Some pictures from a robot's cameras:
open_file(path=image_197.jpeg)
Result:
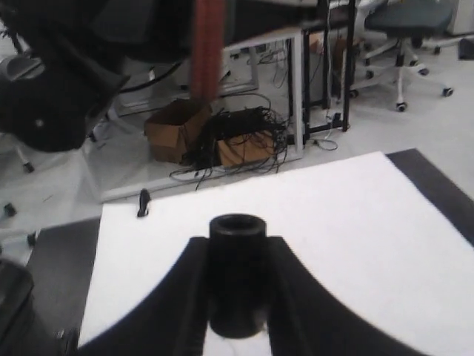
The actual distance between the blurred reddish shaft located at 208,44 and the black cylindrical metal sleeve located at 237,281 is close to 2.6 inches.
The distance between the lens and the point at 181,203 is 28.9 inches.
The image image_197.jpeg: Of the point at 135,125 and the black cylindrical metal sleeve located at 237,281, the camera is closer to the black cylindrical metal sleeve located at 237,281.
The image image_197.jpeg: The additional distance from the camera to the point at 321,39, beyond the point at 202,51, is 85.8 inches.
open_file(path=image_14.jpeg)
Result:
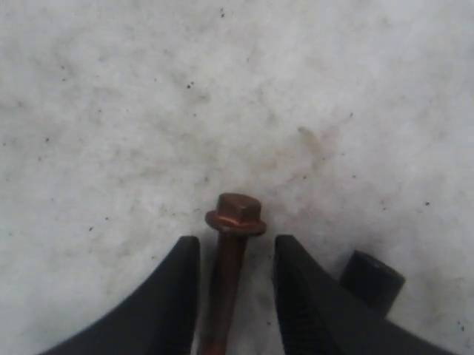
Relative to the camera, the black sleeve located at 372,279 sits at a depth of 4.5 inches.
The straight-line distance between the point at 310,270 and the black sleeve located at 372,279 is 1.4 inches.
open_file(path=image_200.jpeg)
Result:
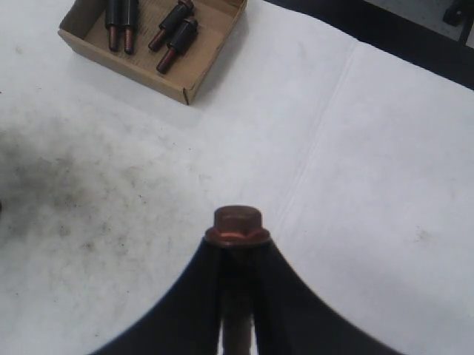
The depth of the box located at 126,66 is 14.9 inches.
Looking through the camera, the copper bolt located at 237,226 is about 4.3 inches away.
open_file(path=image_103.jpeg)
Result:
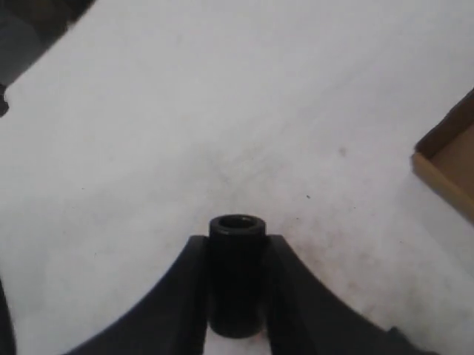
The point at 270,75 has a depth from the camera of 17.9 inches.
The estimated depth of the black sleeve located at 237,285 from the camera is 4.1 inches.
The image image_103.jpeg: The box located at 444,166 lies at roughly 13.2 inches from the camera.
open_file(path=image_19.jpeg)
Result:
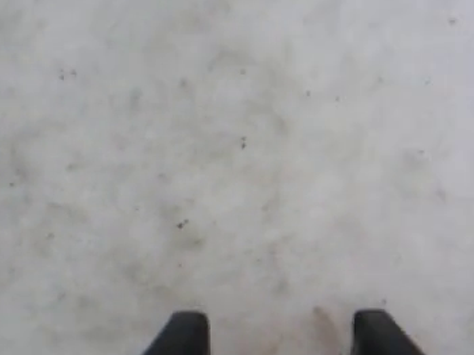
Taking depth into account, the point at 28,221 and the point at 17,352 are 1.2 inches apart.
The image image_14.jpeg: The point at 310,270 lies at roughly 3.6 inches from the camera.
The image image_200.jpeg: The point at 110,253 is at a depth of 14.3 inches.
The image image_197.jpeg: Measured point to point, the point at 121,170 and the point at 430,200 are 73.4 inches apart.
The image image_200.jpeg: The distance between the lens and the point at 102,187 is 15.0 inches.
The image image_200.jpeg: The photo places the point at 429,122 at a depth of 16.3 inches.
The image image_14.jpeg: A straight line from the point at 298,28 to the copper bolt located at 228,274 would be 3.4 inches long.
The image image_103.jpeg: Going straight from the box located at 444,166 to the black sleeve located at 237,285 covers 11.8 inches.
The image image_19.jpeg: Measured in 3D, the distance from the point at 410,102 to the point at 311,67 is 1.1 inches.
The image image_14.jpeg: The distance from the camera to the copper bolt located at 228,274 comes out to 4.7 inches.
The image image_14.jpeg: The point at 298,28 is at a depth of 4.9 inches.
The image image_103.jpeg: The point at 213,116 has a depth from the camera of 18.2 inches.
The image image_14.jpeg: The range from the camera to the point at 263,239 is 5.0 inches.
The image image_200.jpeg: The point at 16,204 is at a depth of 14.7 inches.
